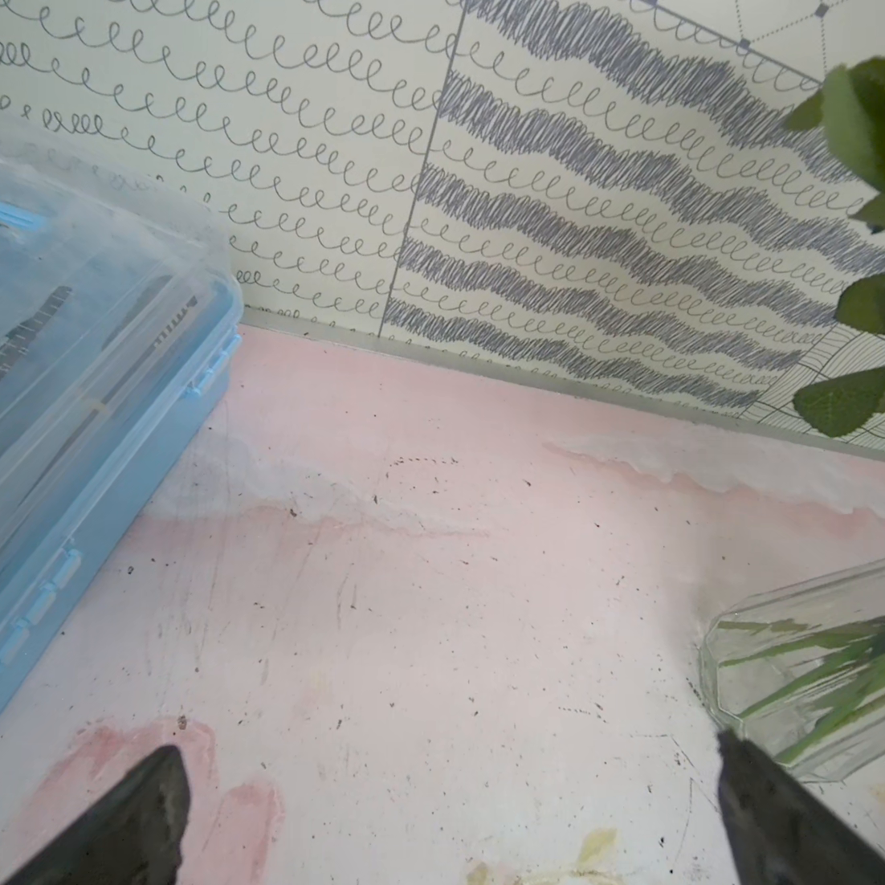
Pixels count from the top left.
From the tips of the fingers, how far forward along the approach axis is the vase @ (862, 667)?
Answer: About 15.8 cm.
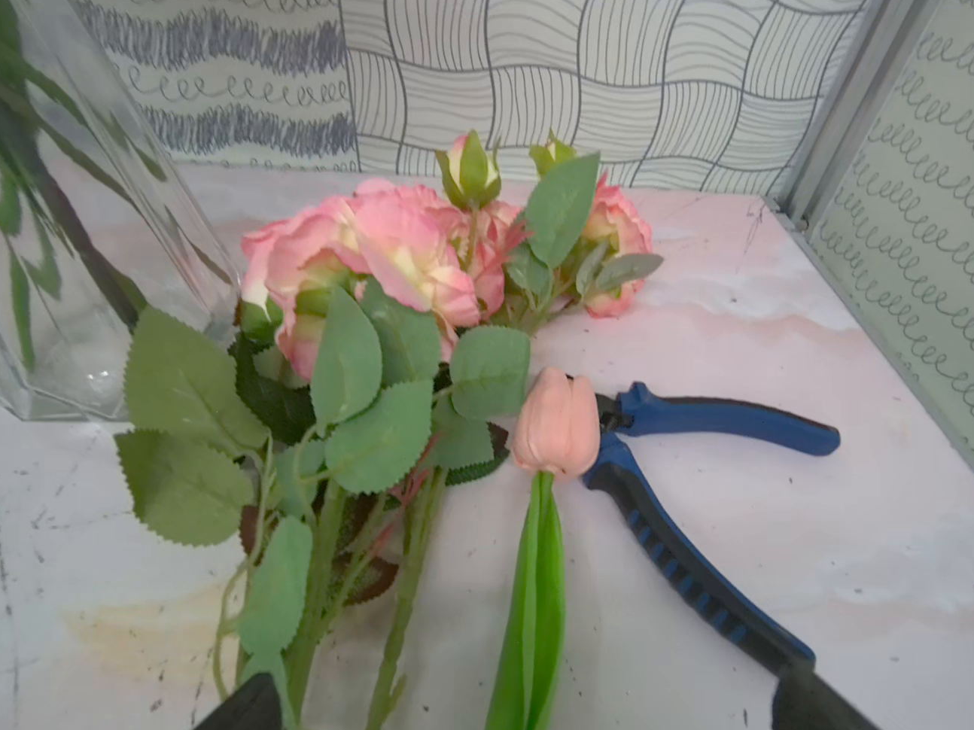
From the tips of the fingers, how far forward along the approach axis is the pink flowers @ (366, 254)?
Answer: About 11.2 cm.
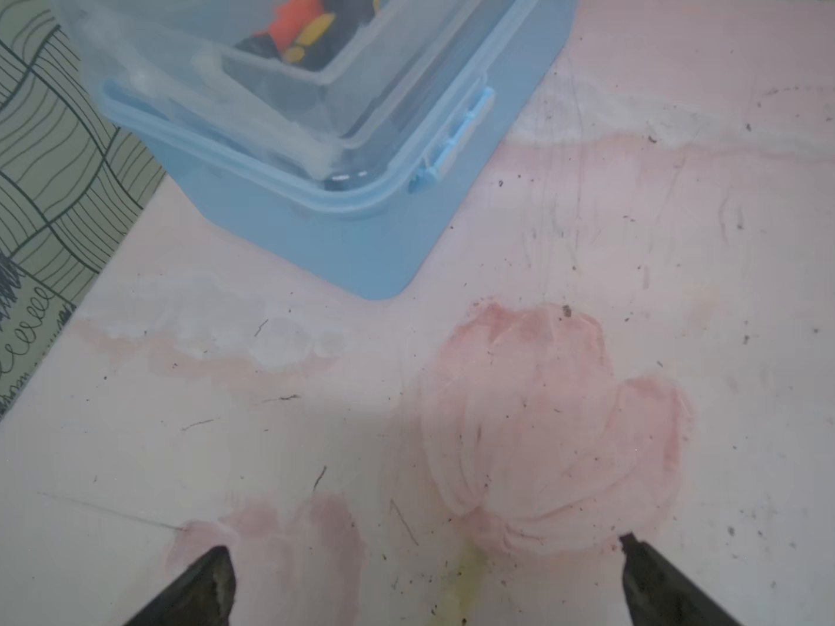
From the tips of the fingers, how far forward along the approach axis is the blue-lidded box @ (350, 201)?
Answer: About 7.9 cm.
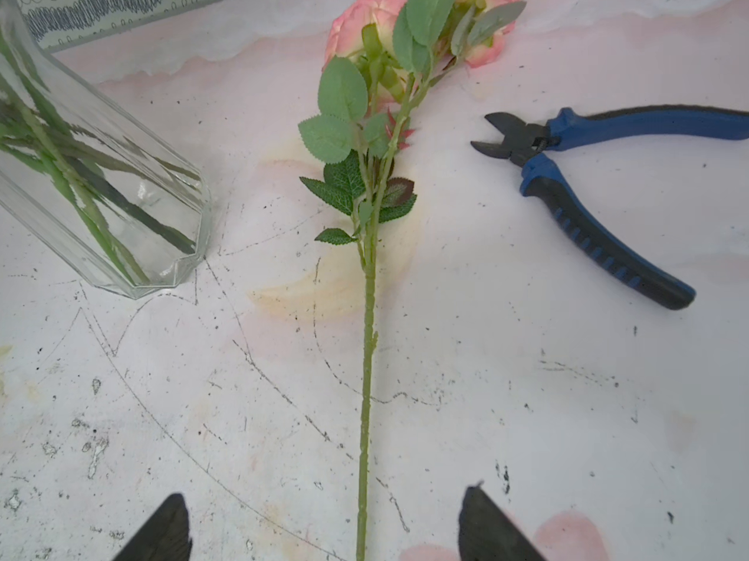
From the tips of the fingers, how far forward along the approach axis is the loose rose spray @ (365, 401)?
Answer: About 11.2 cm.
